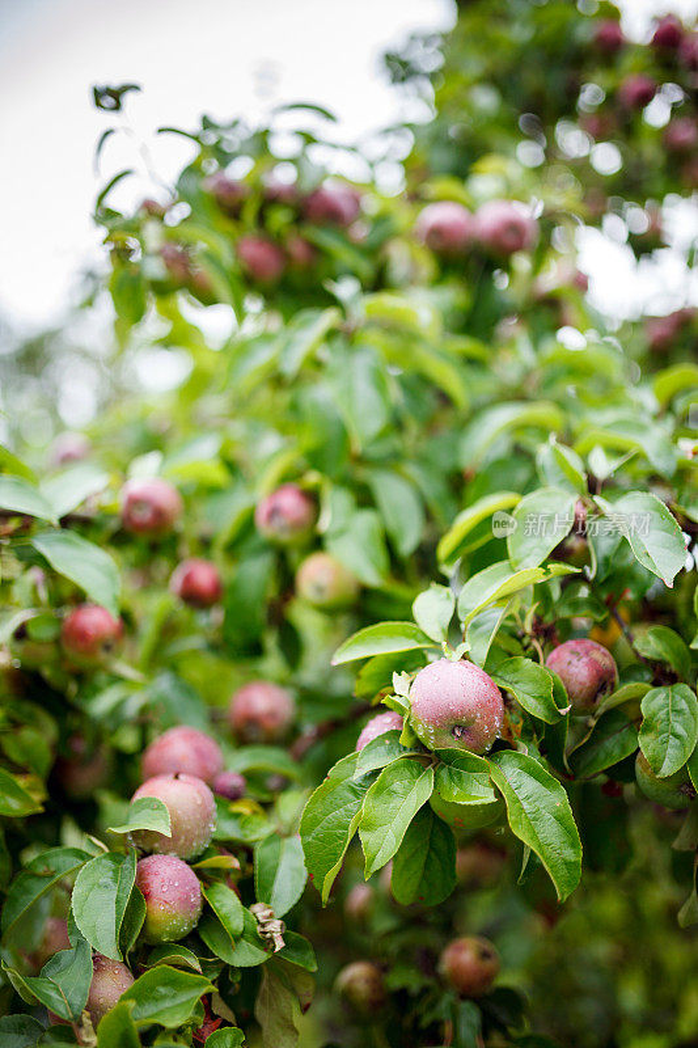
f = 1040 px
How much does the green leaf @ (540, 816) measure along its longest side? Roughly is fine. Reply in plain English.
The length of the green leaf @ (540, 816) is about 90 mm.
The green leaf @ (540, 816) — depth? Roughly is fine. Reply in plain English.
The depth of the green leaf @ (540, 816) is 613 mm.
